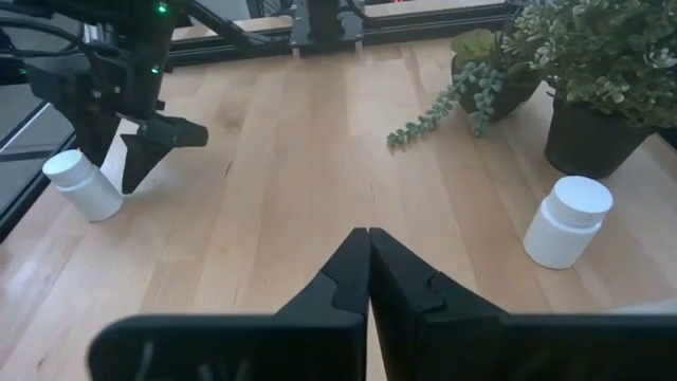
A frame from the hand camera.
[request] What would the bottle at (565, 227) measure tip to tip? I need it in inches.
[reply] 3.0
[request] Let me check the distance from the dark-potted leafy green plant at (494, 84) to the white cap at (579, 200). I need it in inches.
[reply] 6.7
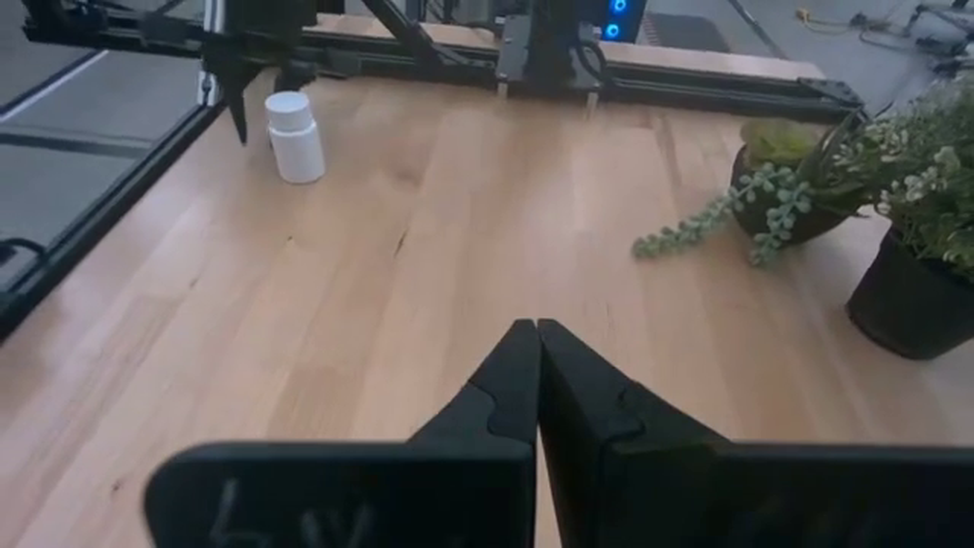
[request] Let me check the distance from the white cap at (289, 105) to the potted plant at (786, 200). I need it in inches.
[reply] 15.7
